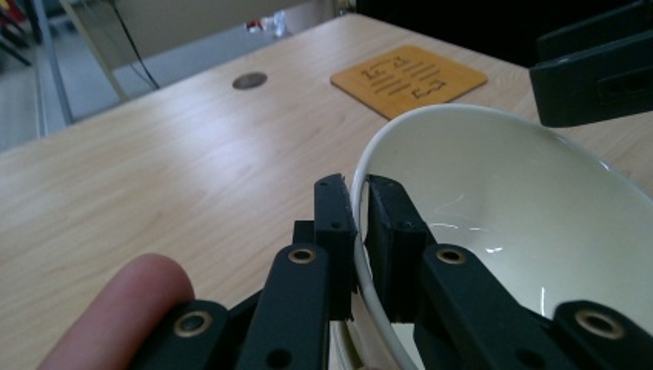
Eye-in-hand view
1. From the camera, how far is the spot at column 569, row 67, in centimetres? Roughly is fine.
Approx. 11 cm
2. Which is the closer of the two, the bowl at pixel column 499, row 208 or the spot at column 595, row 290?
The spot at column 595, row 290
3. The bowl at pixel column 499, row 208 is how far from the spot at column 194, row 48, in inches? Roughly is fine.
Approx. 99 in
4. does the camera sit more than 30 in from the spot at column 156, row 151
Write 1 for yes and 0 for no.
0
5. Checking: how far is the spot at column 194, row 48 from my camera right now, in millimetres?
Approx. 2279 mm
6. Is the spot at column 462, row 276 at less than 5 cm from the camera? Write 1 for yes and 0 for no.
0
